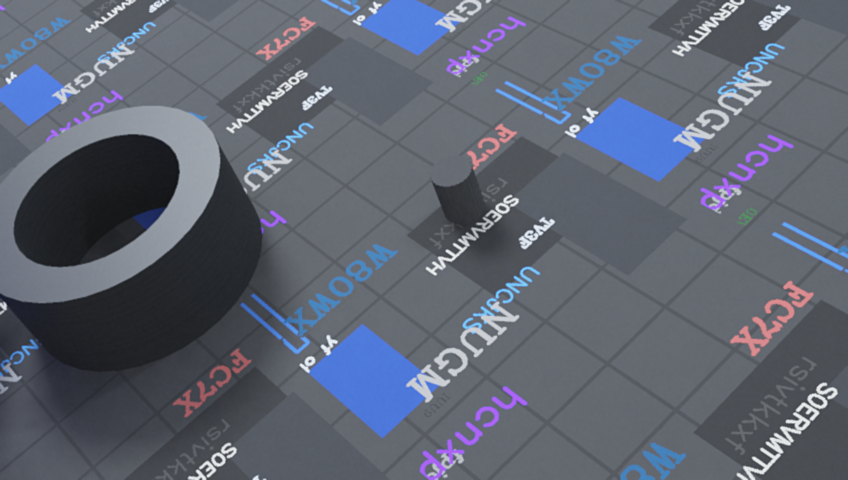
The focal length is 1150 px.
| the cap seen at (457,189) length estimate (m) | 0.03 |
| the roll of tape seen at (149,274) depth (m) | 0.45 |
